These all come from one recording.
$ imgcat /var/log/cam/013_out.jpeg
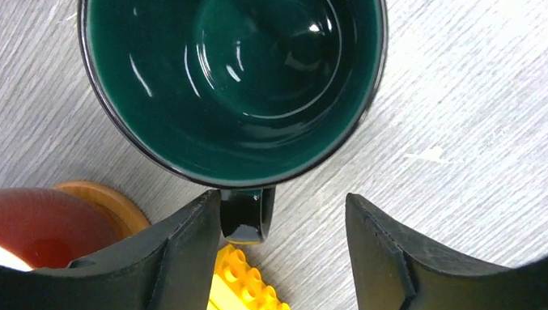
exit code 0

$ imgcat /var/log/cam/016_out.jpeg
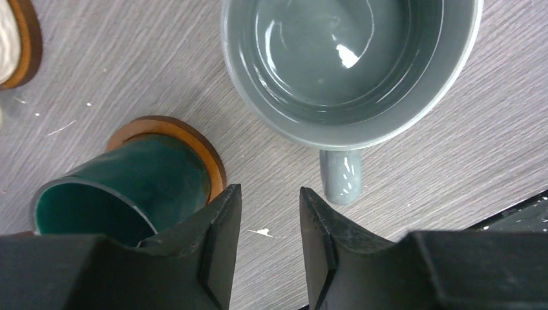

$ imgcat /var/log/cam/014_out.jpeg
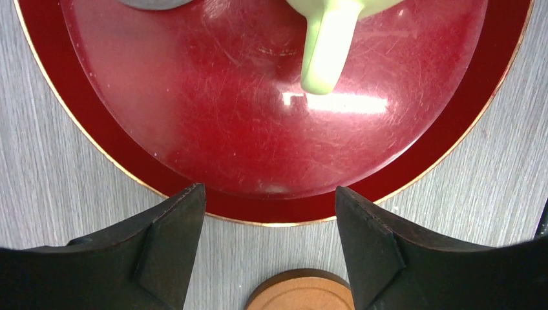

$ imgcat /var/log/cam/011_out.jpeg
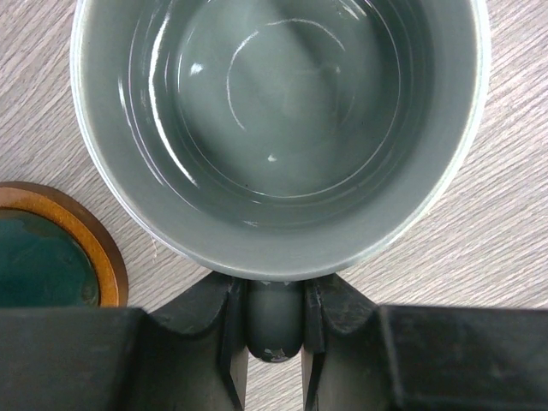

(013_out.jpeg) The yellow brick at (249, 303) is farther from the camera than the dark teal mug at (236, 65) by three centimetres.
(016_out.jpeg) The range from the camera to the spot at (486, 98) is nineteen centimetres.
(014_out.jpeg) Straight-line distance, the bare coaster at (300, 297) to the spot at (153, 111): nineteen centimetres.
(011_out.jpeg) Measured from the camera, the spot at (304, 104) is fourteen centimetres away.
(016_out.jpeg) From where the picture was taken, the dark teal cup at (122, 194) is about fifteen centimetres away.
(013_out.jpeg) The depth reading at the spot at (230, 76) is seventeen centimetres.
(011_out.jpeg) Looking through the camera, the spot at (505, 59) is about sixteen centimetres away.
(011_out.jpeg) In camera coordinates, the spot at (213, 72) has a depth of thirteen centimetres.
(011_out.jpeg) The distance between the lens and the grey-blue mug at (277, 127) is fourteen centimetres.
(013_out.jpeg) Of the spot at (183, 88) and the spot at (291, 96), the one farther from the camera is the spot at (291, 96).
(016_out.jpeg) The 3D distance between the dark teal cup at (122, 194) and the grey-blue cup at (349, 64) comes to sixteen centimetres.
